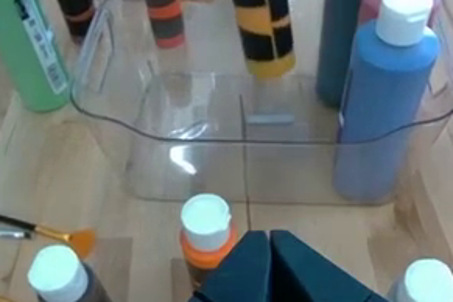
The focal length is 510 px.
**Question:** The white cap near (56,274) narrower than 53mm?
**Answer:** Yes

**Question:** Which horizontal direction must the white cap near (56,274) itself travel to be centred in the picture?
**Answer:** Right

